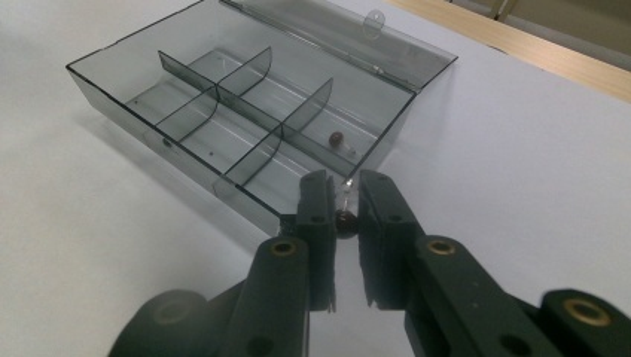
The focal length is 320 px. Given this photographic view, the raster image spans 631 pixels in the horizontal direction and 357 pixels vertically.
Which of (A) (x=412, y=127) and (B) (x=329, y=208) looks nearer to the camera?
(B) (x=329, y=208)

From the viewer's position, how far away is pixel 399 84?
211 mm

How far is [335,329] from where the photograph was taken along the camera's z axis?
0.538 feet

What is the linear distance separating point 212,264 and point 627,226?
0.265m

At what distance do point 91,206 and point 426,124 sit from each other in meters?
0.237

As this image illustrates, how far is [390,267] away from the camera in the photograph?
0.251 ft

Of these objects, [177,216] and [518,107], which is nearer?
[177,216]

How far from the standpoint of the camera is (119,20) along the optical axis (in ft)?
0.987

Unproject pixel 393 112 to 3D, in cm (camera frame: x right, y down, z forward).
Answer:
(5.6, -4.7, 23.2)

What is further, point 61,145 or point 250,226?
point 61,145

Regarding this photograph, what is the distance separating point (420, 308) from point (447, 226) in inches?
5.80

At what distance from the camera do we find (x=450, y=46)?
0.318m

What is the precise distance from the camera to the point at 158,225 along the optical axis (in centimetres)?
18.8

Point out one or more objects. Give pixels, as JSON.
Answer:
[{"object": "small dark red bead", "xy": [344, 220]}]

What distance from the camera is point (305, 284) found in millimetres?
61

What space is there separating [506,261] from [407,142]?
10.2cm

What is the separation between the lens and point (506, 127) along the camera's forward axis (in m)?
0.258

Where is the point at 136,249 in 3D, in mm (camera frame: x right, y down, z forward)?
(-100, 40, 180)
